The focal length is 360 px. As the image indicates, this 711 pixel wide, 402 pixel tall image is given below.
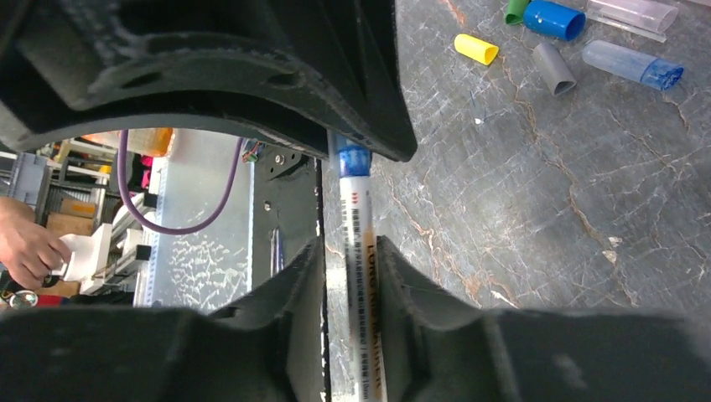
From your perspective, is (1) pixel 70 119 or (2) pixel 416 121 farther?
(2) pixel 416 121

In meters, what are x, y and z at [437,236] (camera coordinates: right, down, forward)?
(0.056, 0.023, 0.242)

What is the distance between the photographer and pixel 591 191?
0.182 meters

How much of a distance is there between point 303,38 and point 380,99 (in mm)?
43

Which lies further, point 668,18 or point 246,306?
point 668,18

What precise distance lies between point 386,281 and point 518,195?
146 millimetres

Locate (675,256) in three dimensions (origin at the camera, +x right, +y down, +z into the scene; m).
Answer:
(0.138, 0.023, 0.155)

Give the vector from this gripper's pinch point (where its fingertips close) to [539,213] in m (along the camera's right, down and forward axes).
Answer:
(0.104, -0.011, 0.049)

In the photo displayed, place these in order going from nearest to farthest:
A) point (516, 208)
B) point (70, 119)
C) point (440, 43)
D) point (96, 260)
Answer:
point (70, 119)
point (516, 208)
point (440, 43)
point (96, 260)

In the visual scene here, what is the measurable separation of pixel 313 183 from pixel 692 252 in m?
0.274

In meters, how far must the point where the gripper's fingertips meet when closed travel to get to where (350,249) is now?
0.021

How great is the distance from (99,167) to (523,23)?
149.31 inches

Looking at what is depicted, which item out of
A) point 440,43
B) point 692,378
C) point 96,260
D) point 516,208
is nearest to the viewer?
point 692,378

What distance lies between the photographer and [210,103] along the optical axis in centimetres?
9.9

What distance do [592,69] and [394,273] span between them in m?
0.175

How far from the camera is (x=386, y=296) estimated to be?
85mm

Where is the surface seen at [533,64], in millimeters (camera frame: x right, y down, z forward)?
(109, -83, 218)

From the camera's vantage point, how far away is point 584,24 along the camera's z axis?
0.200 metres

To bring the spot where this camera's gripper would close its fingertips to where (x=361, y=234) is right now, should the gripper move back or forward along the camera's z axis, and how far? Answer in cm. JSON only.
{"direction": "back", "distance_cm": 2.2}

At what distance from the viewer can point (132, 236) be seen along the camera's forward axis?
0.764 m

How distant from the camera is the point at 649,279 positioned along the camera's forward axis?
0.159 meters

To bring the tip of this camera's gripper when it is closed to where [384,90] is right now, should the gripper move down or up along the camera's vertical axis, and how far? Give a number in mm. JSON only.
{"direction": "up", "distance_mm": 55}

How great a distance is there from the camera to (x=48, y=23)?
0.052m

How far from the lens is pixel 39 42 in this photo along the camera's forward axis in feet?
0.181

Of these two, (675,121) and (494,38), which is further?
(494,38)

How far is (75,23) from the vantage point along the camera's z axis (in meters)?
0.049

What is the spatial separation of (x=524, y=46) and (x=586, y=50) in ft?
0.148
